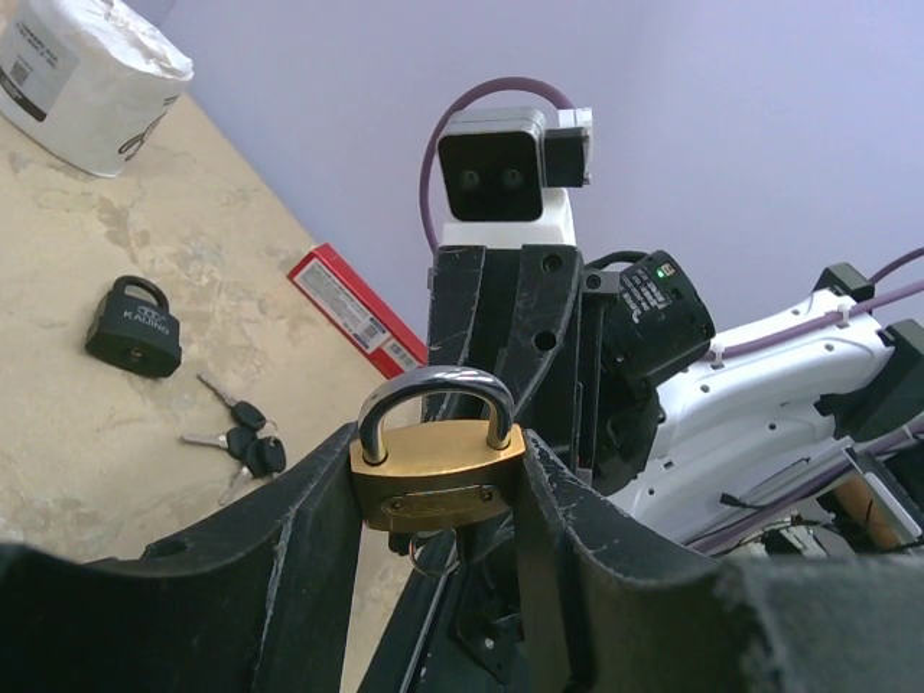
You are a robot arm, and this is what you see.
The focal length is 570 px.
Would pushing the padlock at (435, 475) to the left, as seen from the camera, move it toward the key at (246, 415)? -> yes
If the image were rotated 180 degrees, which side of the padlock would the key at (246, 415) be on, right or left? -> right
